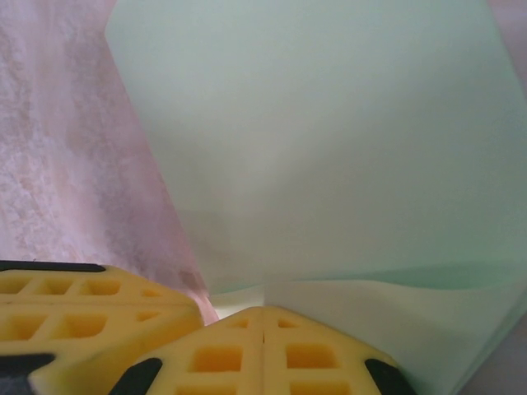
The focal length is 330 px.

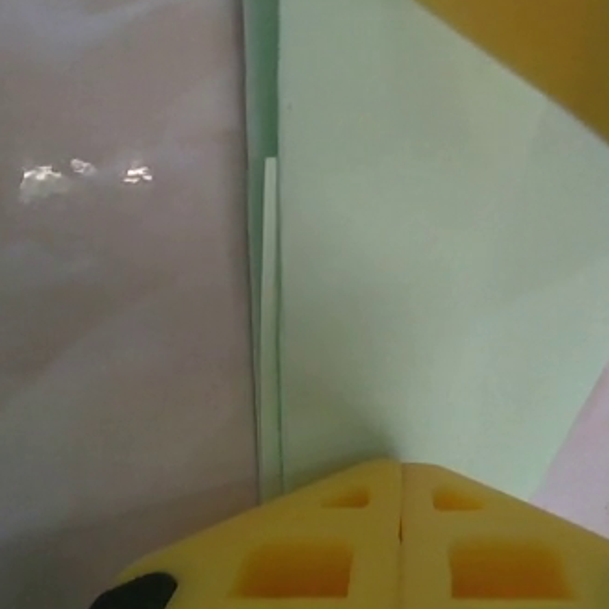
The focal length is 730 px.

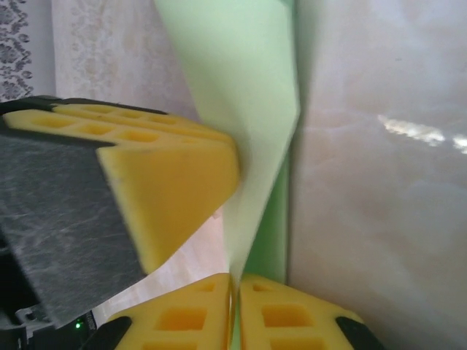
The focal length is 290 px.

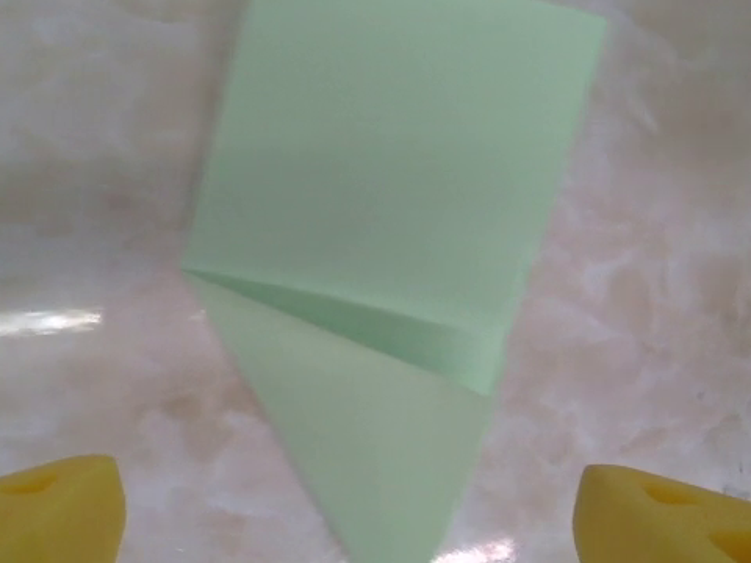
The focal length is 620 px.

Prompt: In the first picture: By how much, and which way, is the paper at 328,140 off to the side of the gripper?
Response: 0.013 metres right.

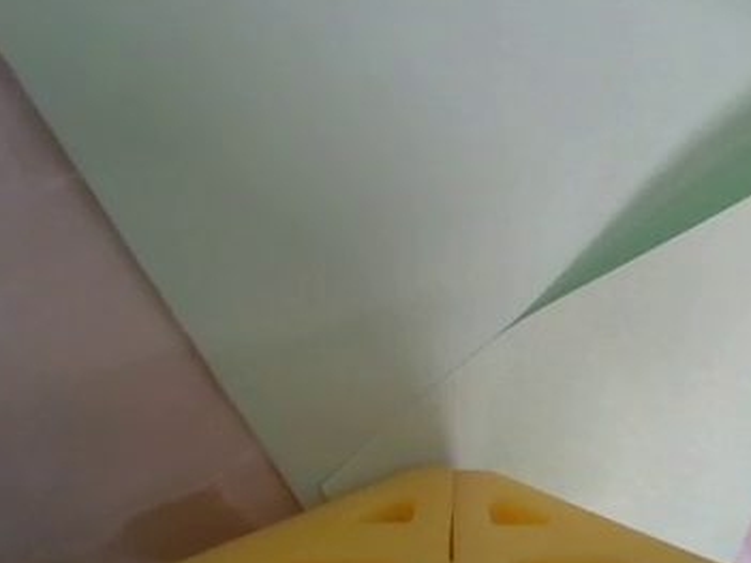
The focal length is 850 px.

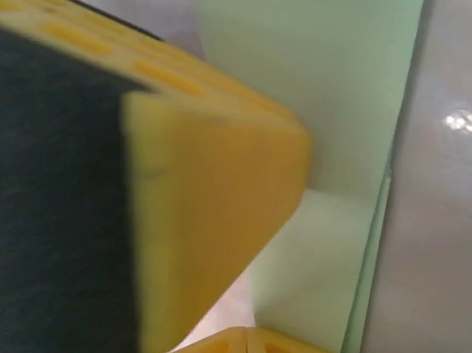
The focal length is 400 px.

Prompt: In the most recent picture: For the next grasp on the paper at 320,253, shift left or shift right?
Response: Right.

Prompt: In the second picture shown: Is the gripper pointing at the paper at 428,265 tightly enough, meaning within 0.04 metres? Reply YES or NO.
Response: YES.

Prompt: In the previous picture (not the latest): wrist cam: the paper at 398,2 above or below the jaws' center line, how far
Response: 0.055 metres up.

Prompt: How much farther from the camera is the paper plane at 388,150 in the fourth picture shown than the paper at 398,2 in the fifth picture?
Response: 0.110 metres.

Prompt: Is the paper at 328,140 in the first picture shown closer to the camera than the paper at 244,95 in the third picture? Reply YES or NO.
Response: YES.

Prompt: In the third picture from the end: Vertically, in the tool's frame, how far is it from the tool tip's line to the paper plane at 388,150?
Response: 0.021 metres up.

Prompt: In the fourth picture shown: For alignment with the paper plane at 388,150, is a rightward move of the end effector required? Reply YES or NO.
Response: YES.

